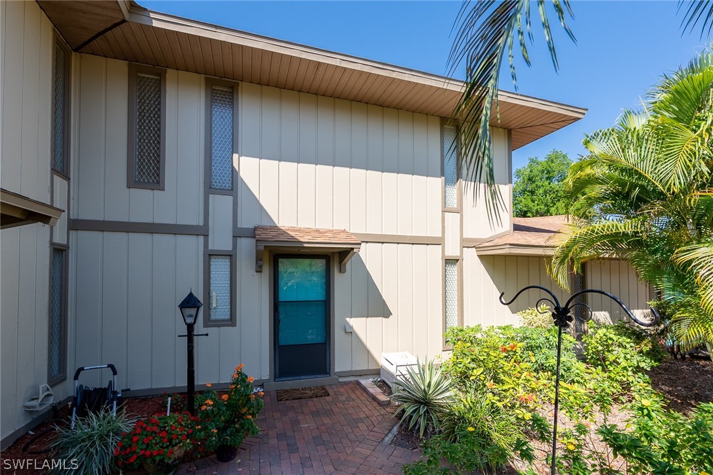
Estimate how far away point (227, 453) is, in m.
3.74
